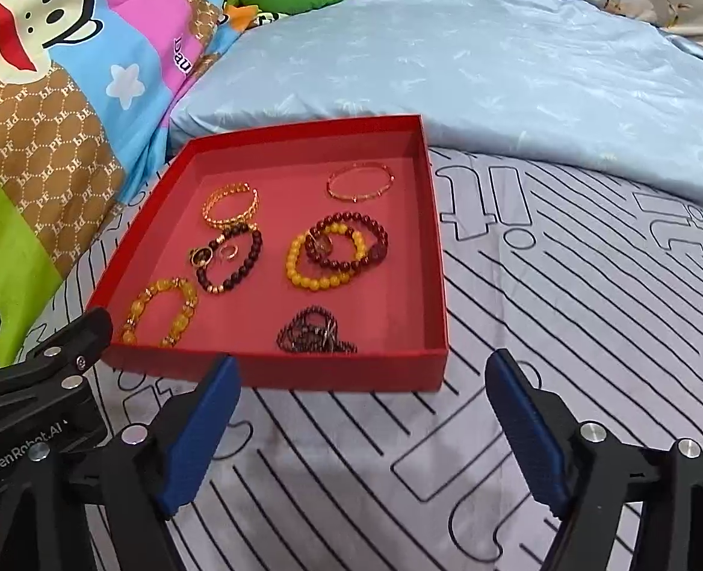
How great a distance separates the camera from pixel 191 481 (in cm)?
7.5

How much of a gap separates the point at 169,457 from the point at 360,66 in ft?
1.63

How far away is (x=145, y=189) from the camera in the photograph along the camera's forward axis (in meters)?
0.39

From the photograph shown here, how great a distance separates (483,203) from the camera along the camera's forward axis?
299 millimetres

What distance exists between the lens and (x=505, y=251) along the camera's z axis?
0.863 ft

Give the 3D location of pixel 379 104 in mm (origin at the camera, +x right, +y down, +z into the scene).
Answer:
(29, -190, 361)

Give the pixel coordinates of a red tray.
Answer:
(435, 278)

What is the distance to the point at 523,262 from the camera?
255 mm

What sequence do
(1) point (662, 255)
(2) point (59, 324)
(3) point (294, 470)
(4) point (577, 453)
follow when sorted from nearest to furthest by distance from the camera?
1. (4) point (577, 453)
2. (3) point (294, 470)
3. (1) point (662, 255)
4. (2) point (59, 324)

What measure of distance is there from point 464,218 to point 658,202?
0.22m

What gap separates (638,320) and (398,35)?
1.831 feet

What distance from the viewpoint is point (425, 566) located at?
14.8cm

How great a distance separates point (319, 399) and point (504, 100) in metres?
0.36

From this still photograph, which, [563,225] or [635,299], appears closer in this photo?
[635,299]

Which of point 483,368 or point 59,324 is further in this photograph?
point 59,324

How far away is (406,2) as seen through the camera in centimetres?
70.5

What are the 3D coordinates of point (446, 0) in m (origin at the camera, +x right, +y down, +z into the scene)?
(0.230, -0.691, 0.693)

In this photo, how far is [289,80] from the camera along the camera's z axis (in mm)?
429
